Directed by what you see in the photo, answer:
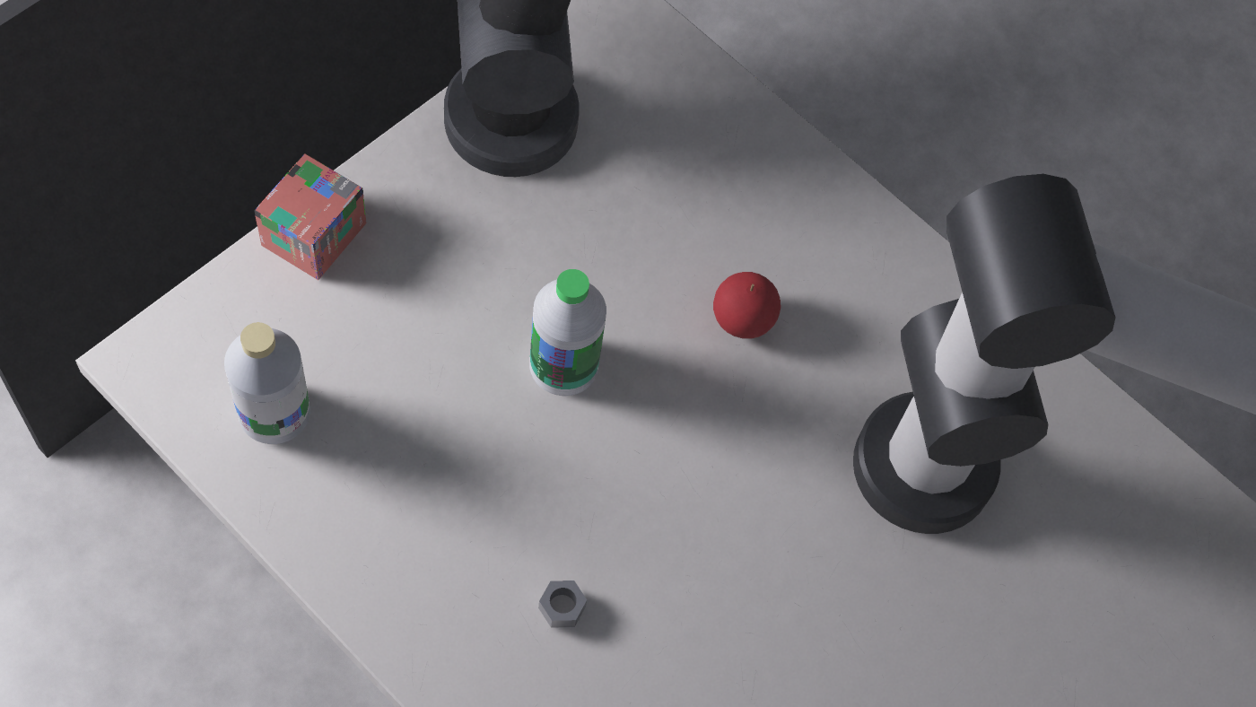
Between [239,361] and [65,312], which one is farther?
[65,312]

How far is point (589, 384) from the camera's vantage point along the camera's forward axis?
69.21 inches

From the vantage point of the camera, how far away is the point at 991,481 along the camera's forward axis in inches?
67.39

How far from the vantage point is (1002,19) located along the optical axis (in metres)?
2.85

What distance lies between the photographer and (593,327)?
165.3cm

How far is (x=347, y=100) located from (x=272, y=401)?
2.569ft

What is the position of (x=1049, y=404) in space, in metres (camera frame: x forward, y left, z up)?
(1.795, -0.427, -0.051)

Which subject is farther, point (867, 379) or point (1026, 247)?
point (867, 379)

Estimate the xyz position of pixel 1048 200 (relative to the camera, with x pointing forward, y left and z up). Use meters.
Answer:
(1.368, -0.325, 0.118)

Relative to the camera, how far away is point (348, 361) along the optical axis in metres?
1.75

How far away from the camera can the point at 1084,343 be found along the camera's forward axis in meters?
1.39

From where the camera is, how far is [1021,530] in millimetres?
1729

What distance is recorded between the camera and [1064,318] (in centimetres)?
134.6

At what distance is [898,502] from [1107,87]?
52.89 inches

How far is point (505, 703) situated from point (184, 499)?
2.975ft

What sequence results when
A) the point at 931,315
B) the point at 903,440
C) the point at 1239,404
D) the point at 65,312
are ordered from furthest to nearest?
1. the point at 65,312
2. the point at 903,440
3. the point at 931,315
4. the point at 1239,404

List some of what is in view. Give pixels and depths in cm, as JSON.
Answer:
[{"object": "bottle", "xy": [267, 384], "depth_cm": 160.5}]

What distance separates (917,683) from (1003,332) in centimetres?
44.0
